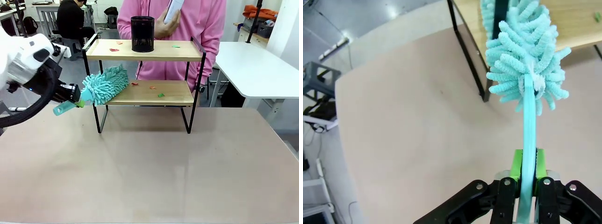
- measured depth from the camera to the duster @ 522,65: 14 cm
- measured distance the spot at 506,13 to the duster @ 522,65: 7 cm
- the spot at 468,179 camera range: 34 cm
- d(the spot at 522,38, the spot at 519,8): 5 cm
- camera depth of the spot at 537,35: 14 cm
